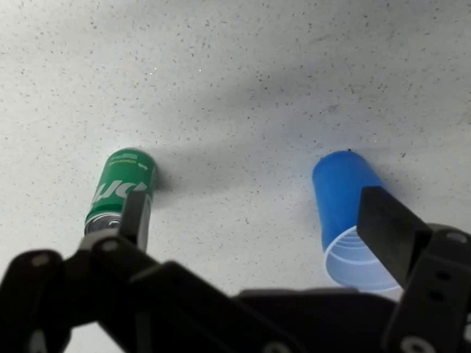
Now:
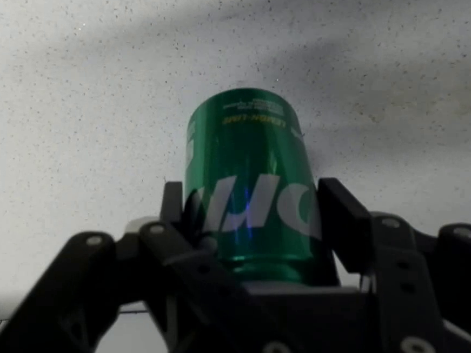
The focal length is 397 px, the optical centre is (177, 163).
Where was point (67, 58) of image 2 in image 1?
[136, 106]
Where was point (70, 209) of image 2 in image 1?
hidden
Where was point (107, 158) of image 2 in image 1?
[182, 205]
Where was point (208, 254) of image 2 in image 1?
on the gripper
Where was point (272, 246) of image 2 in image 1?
moved
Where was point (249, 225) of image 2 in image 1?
moved
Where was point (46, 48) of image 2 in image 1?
[112, 100]
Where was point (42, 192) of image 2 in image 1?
hidden
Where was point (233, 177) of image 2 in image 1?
moved
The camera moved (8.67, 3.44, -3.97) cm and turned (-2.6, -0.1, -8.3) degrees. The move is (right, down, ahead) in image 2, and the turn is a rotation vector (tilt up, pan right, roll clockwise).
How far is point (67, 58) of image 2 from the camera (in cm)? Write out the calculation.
Match in image 1: (136, 106)
Lens distortion: small
Corrected for the turn = (136, 106) rotated by (2.6, 0.1, 8.3) degrees = (146, 82)
Disparity in x = 146 - 67 = 79 px
Pixels from centre = 146 - 177 = -31 px
Depth = (focal length * move right - pixels from centre * move ahead) / disparity = (397 * 8.67 - (-31) * (-3.97)) / 79 = (3441.99 - 123.07) / 79 = 3318.92 / 79 = 42.0 cm
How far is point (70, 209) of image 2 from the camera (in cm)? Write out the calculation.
Match in image 1: hidden, so can't triangulate
Estimated depth ≈ 55.2 cm
